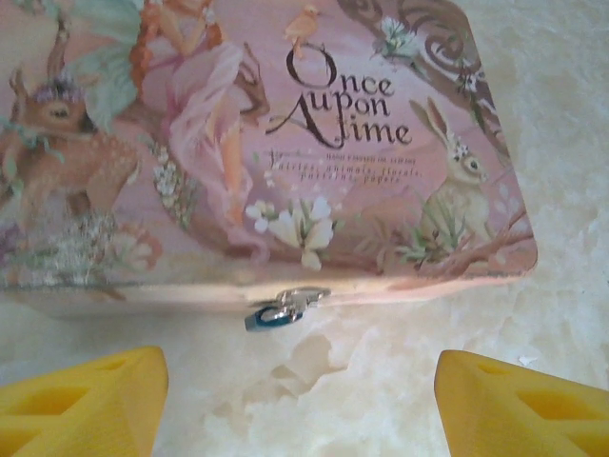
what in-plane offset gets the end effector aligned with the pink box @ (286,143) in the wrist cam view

left 0.007m, up 0.034m

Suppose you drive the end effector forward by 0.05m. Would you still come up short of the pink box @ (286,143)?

yes

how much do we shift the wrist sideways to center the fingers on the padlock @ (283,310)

left 0.008m

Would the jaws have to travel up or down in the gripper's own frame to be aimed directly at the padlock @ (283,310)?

down

